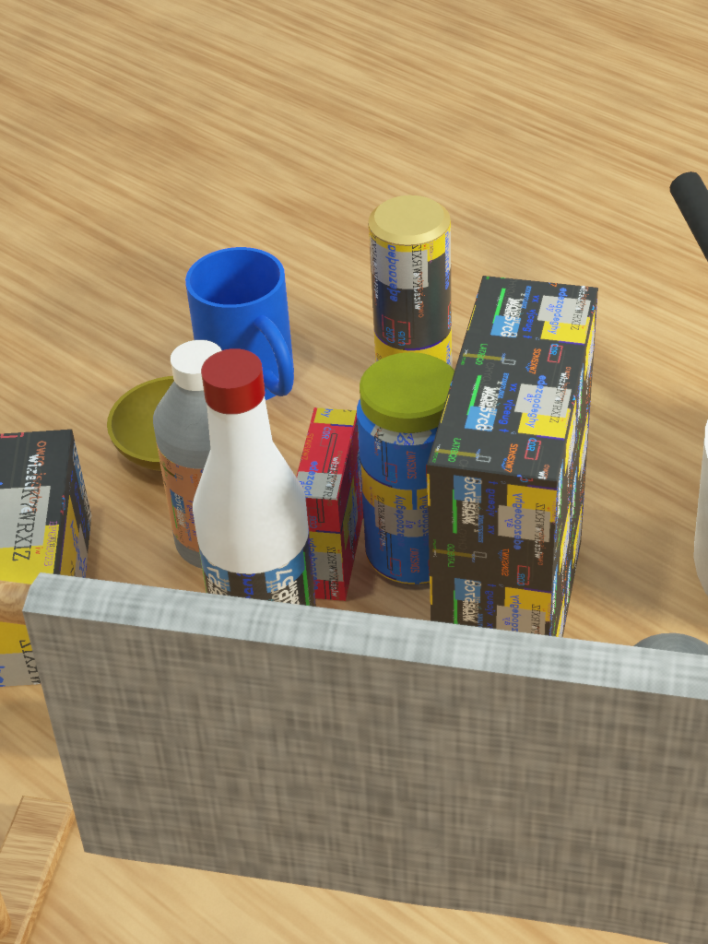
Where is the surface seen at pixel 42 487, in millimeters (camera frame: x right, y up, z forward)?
(-184, -9, 973)

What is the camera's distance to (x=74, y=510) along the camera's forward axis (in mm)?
999

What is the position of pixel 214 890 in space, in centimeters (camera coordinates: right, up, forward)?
(-7.3, -21.9, 85.9)

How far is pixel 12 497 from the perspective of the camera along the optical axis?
3.178 feet

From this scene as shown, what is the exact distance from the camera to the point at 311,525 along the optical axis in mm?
957

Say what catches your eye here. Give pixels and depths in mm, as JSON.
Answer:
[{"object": "can", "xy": [411, 277], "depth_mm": 1059}, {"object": "box", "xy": [332, 498], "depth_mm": 939}]

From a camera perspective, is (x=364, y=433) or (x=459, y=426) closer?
(x=459, y=426)

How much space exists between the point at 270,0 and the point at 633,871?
1092 millimetres

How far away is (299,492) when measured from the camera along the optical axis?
2.827ft

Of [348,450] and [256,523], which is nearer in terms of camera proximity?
[256,523]

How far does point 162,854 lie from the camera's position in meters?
0.724

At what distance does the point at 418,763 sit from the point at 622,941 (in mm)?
246

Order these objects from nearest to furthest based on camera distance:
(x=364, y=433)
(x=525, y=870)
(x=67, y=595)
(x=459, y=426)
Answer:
(x=67, y=595) → (x=525, y=870) → (x=459, y=426) → (x=364, y=433)

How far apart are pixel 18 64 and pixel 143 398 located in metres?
0.511

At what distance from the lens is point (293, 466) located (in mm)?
1088

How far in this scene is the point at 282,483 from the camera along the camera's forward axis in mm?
846

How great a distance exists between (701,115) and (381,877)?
86.4cm

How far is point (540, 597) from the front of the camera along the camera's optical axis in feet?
2.757
